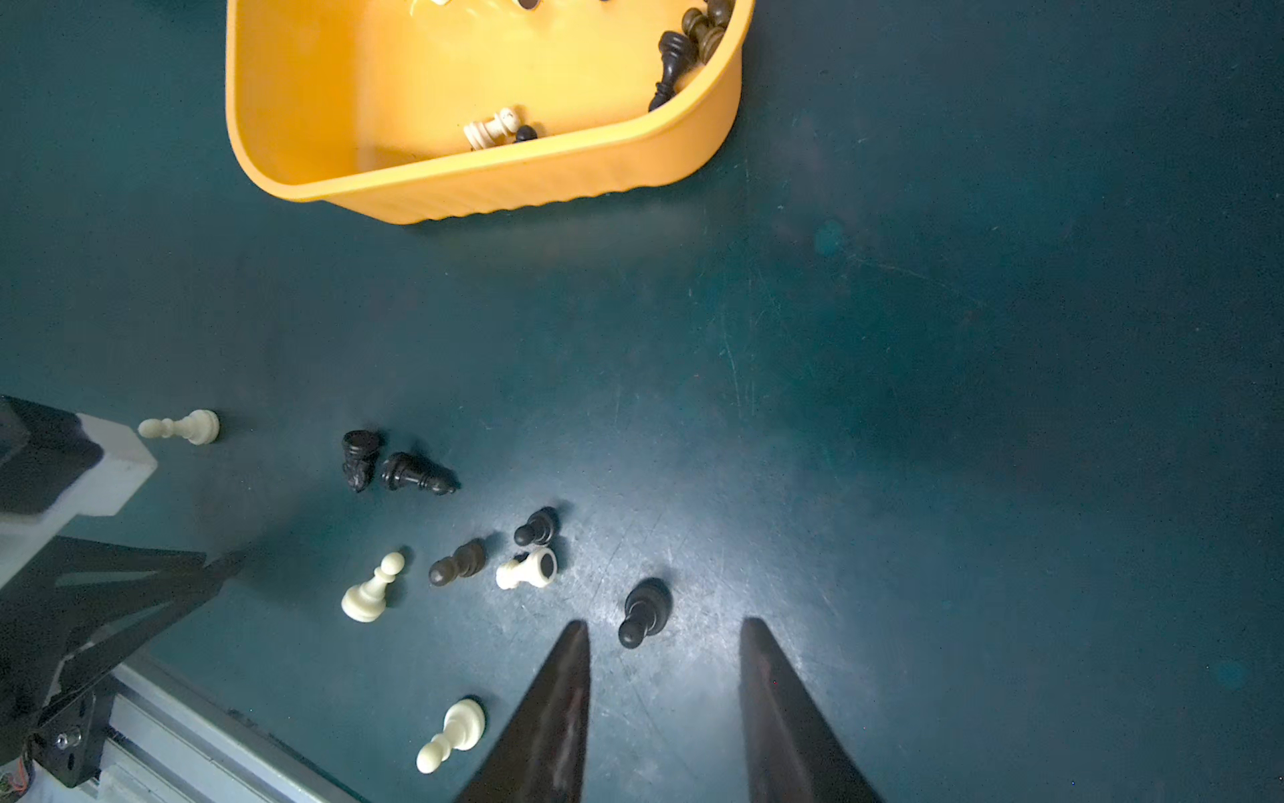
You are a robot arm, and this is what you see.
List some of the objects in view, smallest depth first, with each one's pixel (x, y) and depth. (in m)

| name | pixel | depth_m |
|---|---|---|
| black chess piece | [648, 607] | 0.210 |
| black chess piece | [679, 53] | 0.212 |
| black chess piece | [696, 25] | 0.216 |
| white chess piece | [538, 569] | 0.220 |
| black chess piece | [544, 524] | 0.230 |
| white chess piece | [464, 721] | 0.236 |
| black chess piece | [469, 558] | 0.238 |
| white chess piece | [490, 134] | 0.242 |
| black chess piece | [401, 469] | 0.246 |
| white chess piece | [364, 602] | 0.247 |
| black chess piece | [360, 448] | 0.254 |
| yellow plastic bin | [362, 106] | 0.265 |

